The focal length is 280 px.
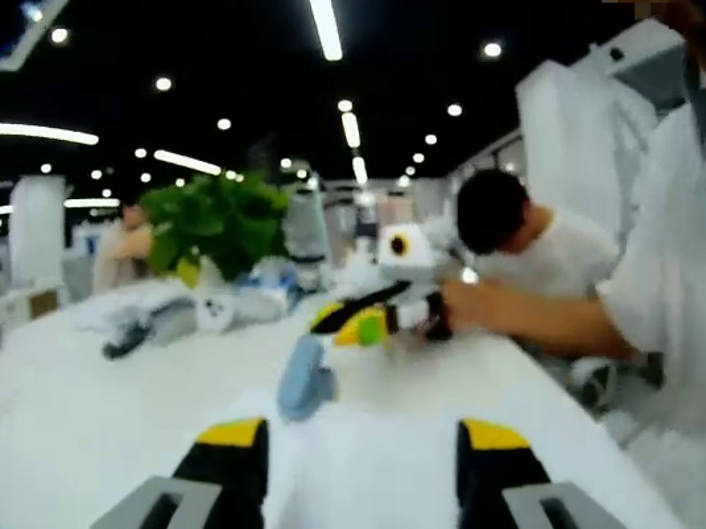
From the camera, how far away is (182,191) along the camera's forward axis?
16.21 inches

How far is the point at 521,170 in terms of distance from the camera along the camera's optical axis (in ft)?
11.675

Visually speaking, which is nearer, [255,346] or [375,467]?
[375,467]

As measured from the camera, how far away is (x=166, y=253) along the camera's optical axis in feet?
1.412

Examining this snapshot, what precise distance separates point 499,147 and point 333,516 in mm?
5349

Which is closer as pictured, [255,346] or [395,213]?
[255,346]

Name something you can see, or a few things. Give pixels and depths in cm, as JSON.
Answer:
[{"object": "blue hole punch", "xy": [304, 372], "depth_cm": 19.1}, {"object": "green plant", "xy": [217, 224], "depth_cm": 38.9}]

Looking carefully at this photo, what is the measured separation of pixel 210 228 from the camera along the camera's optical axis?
38.6cm

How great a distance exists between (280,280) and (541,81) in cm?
299.2

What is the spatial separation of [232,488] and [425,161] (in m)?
6.467

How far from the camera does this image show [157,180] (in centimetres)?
460.0

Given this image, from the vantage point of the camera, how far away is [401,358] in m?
0.299

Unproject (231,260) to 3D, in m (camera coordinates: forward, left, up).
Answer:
(0.446, 0.205, 0.010)

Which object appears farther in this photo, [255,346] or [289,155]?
[289,155]

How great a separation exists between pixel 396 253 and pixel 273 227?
0.236 m

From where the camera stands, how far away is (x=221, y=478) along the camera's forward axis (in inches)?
2.26

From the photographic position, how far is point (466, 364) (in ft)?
0.887

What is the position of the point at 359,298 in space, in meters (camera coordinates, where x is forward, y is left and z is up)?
(0.303, -0.007, -0.037)
